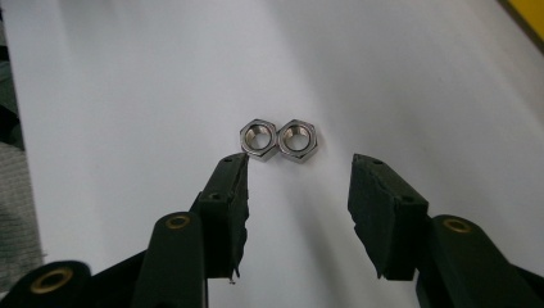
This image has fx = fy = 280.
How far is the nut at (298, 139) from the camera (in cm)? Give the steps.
Real size ≈ 2.3 cm
Endpoints: (283, 155), (312, 126)
Apparent size = sqrt((312 - 283)^2 + (155 - 126)^2) = 41 px
Depth = focal length * real size / apparent size = 280 * 2.3 / 41 = 15.7 cm
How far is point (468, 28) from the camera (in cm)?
17.0
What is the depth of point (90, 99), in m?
0.20
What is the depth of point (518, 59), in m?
0.16
